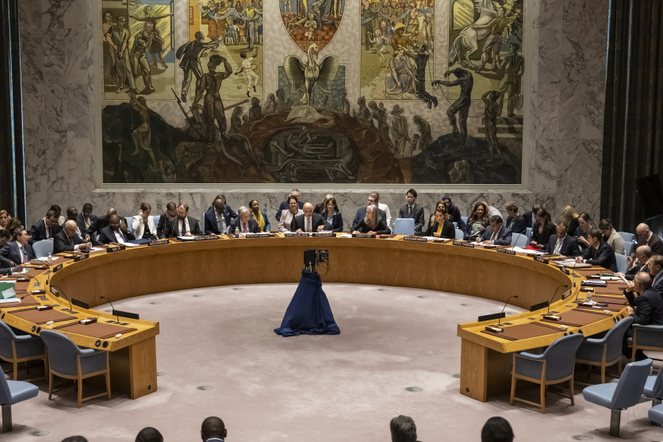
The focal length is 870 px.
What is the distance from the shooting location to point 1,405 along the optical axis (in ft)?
25.2

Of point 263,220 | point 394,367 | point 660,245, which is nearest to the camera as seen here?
point 394,367

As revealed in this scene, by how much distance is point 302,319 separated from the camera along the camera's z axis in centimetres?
1108

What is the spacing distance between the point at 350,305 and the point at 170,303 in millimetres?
2684

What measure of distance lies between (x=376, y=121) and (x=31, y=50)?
6.85 meters

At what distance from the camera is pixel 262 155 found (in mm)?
17164

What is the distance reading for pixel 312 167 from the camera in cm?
1721

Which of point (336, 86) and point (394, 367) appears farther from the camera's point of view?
point (336, 86)

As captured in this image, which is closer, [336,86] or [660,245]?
[660,245]

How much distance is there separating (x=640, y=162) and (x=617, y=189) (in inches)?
27.1

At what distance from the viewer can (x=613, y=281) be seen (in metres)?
10.9

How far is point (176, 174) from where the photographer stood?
17.0 metres

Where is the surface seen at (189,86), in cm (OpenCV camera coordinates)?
(-275, -261, 1686)

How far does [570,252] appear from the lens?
12.8m

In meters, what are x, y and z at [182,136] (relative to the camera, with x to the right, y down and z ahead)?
(-2.93, -1.65, 16.99)

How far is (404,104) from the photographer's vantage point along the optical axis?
17.1m

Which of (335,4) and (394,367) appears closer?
(394,367)

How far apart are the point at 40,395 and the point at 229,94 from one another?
9430 mm

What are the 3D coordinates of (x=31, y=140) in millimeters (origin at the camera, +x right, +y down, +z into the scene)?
(-5927, -1599, 16976)

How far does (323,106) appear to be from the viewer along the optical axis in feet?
55.9

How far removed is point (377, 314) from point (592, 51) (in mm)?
7999

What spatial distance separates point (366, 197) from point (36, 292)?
8.48 metres

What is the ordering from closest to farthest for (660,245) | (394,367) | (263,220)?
(394,367), (660,245), (263,220)
